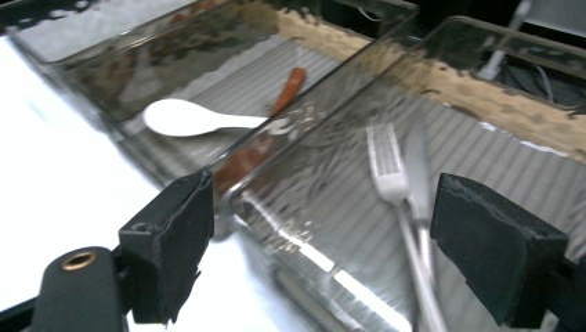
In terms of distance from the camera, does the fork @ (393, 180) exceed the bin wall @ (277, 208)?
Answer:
yes
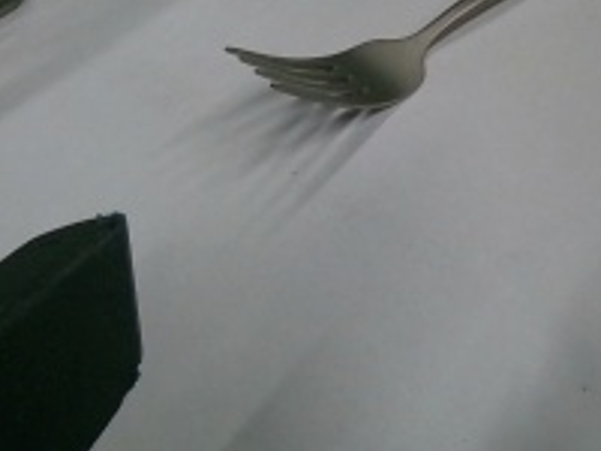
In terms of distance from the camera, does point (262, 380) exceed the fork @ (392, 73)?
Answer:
no
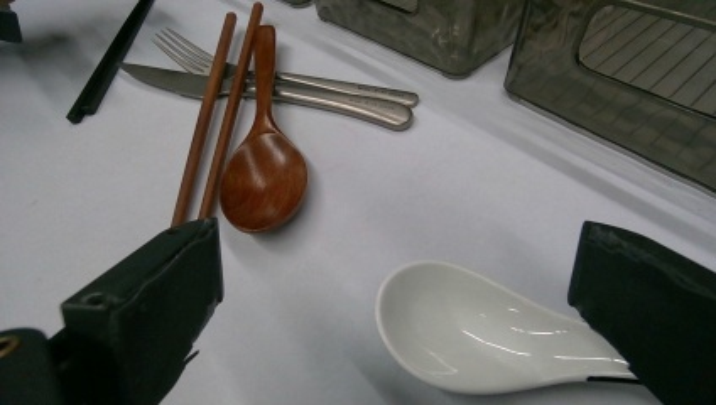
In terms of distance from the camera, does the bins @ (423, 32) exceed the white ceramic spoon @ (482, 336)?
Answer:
yes
